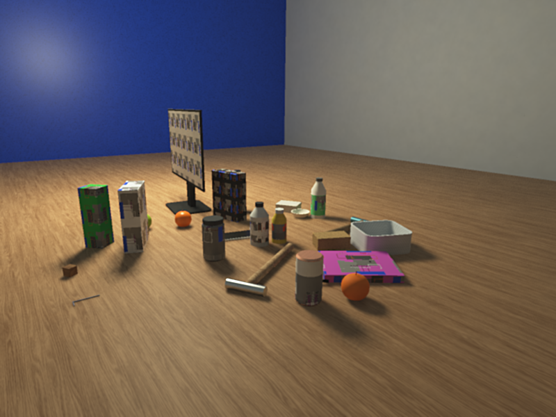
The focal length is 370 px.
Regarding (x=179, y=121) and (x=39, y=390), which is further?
(x=179, y=121)

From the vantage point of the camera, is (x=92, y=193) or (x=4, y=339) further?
(x=92, y=193)

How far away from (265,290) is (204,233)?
0.30 meters

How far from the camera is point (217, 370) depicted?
2.209 feet

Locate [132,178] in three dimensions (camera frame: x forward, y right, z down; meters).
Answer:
(2.431, -0.955, -0.194)

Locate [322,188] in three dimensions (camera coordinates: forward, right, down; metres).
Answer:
(1.566, 0.186, -0.084)

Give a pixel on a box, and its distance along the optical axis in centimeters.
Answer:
(96,215), 121.0 centimeters

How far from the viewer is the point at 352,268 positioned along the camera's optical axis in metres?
1.05

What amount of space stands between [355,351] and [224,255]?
21.69 inches

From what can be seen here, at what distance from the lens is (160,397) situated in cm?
60.9

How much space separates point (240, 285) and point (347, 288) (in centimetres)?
27.0

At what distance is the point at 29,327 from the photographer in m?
0.80

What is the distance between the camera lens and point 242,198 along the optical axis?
153.3 centimetres

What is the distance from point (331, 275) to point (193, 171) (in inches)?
32.79

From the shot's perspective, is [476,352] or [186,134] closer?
[476,352]

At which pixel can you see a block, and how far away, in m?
(69, 270), 1.027 m

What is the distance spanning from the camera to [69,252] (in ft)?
3.95

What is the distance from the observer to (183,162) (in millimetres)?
1709

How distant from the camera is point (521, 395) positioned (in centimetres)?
61.9
